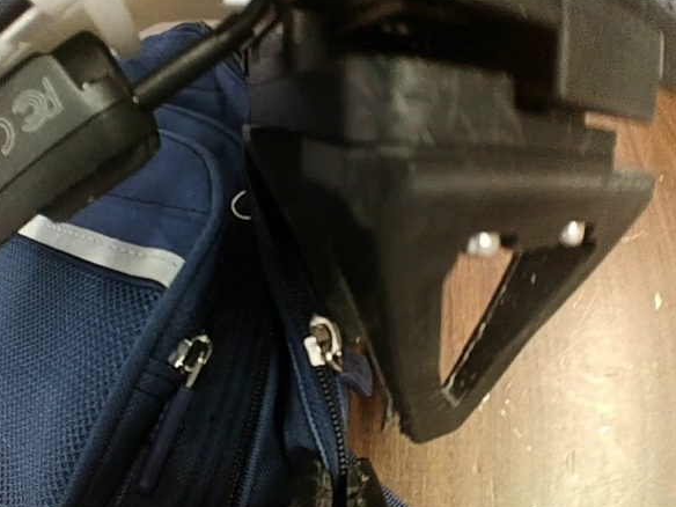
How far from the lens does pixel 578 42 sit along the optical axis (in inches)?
1.31

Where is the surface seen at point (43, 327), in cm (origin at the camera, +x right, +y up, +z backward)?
(-8.4, -2.0, -8.7)

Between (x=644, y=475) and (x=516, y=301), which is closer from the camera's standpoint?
(x=516, y=301)

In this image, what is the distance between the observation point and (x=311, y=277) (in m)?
0.099

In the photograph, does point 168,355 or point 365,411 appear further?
point 365,411

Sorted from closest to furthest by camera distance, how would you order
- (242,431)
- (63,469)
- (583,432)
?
(63,469) < (242,431) < (583,432)

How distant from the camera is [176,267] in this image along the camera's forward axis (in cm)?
9.8

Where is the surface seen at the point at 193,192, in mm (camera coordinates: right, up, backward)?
(-45, 19, -114)

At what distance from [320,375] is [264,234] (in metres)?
0.041

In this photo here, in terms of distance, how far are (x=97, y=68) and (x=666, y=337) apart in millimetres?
200

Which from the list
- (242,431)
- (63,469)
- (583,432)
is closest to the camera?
(63,469)

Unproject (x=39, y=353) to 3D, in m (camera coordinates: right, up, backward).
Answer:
(-0.082, -0.026, -0.083)

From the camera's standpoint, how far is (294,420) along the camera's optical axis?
0.096 meters

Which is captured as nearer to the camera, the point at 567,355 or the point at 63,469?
the point at 63,469

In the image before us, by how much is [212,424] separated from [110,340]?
0.033 meters

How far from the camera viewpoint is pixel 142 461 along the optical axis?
0.073 meters

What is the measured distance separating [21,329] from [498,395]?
0.162 metres

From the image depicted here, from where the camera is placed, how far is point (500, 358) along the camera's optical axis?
78 millimetres

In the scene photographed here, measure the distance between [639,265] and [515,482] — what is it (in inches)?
4.30

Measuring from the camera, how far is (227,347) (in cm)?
9.6

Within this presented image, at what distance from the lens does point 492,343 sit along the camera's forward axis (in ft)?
0.262

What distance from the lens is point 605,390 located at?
119mm

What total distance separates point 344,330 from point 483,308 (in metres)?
0.077
